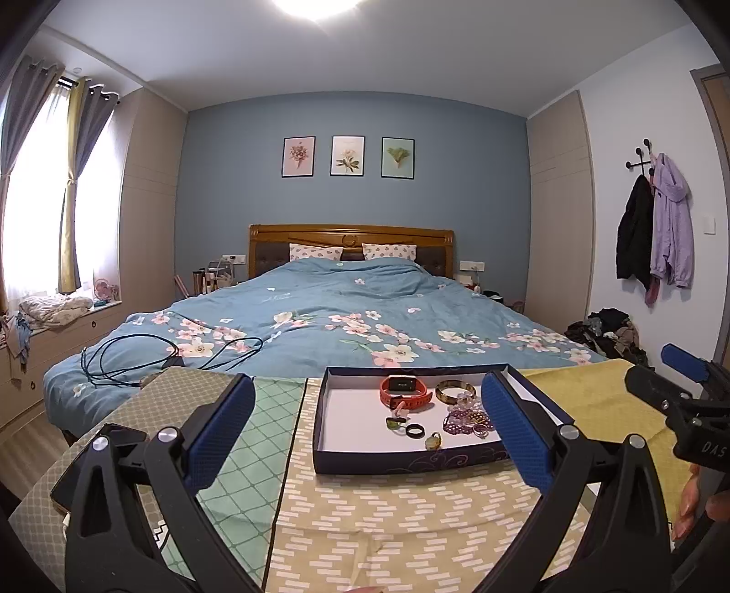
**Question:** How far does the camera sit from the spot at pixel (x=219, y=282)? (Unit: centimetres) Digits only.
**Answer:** 228.6

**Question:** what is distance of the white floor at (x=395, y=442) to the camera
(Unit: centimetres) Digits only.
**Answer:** 28.1

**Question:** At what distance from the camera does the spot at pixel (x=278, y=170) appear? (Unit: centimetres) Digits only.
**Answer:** 231.3

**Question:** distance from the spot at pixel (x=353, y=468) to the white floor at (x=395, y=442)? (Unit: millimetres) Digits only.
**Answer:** 70

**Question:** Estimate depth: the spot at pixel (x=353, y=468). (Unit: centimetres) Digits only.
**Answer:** 22.6

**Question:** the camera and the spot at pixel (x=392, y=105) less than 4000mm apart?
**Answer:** Yes.

